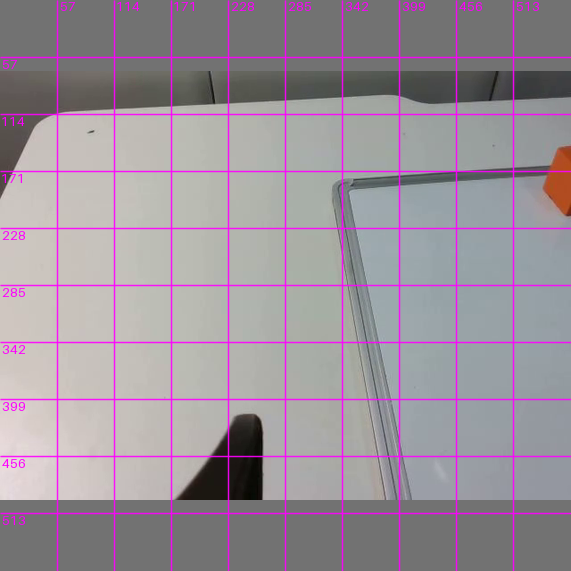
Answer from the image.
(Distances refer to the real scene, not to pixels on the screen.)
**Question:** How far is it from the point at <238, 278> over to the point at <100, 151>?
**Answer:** 283 mm.

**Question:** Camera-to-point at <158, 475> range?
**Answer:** 386 mm.

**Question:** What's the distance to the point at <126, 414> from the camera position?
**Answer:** 418 mm.

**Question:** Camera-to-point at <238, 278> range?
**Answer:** 518 mm.

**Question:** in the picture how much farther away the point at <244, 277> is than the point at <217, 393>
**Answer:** 88 mm.

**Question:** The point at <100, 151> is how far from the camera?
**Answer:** 668 mm.

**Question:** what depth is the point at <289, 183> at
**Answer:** 619 mm.

